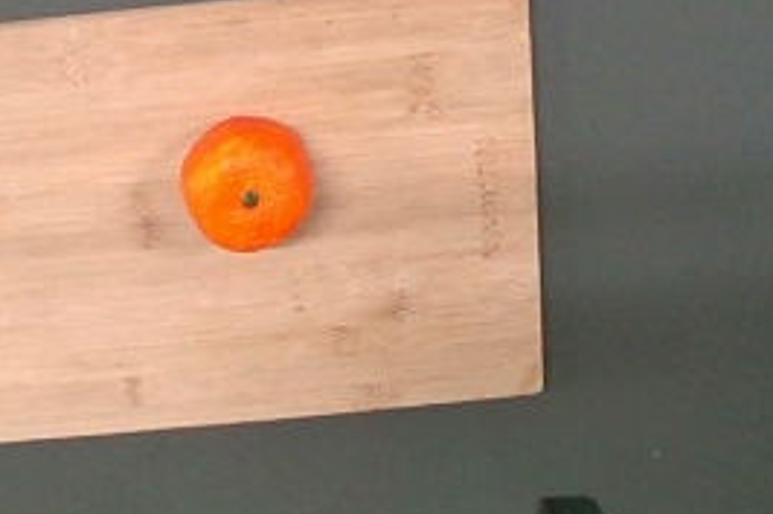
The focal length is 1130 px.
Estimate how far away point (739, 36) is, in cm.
60.9
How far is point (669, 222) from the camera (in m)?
0.634
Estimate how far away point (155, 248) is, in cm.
62.3
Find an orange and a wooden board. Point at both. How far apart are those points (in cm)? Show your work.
Orange: at (248, 178), depth: about 55.4 cm
Wooden board: at (97, 317), depth: about 63.4 cm
Difference across the image: about 11.9 cm
Depth difference = 63.4 - 55.4 = 8.0 cm
Distance = sqrt(difference across the image^2 + depth difference^2) = sqrt(11.9^2 + 8.0^2) = 14.3 cm
